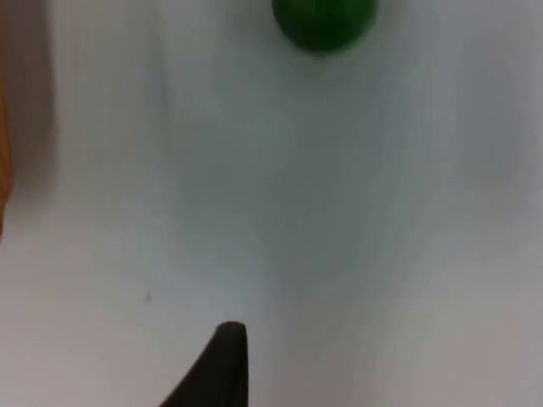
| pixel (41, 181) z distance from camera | 242 millimetres |
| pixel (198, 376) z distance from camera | 89 millimetres |
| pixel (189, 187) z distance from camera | 242 millimetres |
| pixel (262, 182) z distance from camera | 242 millimetres |
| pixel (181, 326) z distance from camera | 247 millimetres |
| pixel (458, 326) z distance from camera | 249 millimetres |
